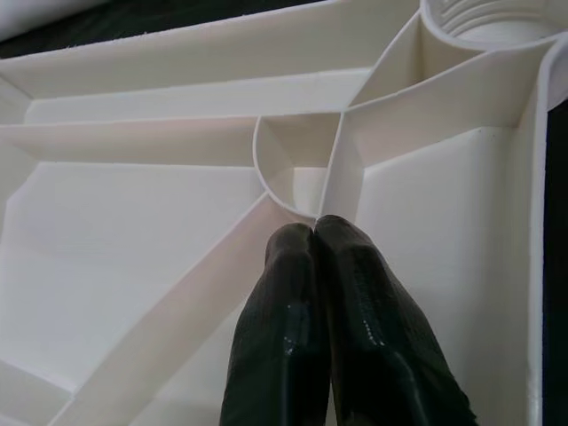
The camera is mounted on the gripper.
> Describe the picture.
Two dark, glossy gripper fingers are held together over a white plastic piece with raised dividing walls and a ridged round socket in one corner, set against a dark background.
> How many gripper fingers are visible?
Two fingers
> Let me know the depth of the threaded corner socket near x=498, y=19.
That's 5.4 inches.
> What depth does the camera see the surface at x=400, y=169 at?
It's roughly 5.2 inches from the lens.
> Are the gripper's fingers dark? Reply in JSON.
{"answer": "yes"}
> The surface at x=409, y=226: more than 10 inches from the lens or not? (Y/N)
N.
